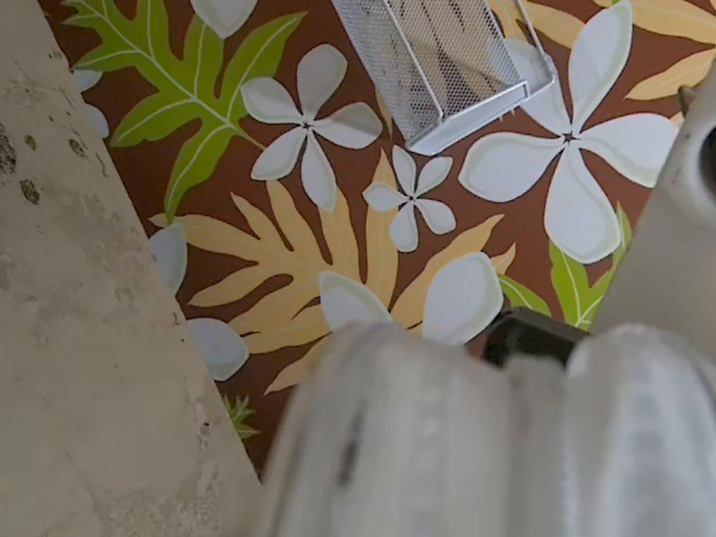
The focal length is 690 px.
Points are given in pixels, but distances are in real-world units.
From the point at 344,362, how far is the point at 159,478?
53.0 cm

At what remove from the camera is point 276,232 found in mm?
758

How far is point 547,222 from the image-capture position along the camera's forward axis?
26.90 inches

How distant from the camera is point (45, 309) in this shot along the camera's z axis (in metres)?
0.537

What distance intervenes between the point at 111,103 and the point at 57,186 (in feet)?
0.649

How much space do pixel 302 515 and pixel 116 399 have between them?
0.526 meters

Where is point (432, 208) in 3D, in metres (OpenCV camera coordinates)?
(0.081, -0.055, 0.713)

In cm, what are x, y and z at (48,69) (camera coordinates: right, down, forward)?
(-26.6, -16.1, 67.9)

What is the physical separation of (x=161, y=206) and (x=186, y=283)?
0.080m

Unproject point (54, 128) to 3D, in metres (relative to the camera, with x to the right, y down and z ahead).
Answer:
(-0.250, -0.107, 0.647)

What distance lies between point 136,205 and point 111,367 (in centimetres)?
25.8

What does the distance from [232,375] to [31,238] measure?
0.929 ft

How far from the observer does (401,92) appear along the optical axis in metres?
0.614

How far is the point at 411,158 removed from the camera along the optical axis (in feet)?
2.346

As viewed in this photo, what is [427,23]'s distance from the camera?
0.694m

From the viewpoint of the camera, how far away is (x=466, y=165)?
2.297ft

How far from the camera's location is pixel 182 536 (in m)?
0.565

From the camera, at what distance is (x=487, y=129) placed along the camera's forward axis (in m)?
0.692
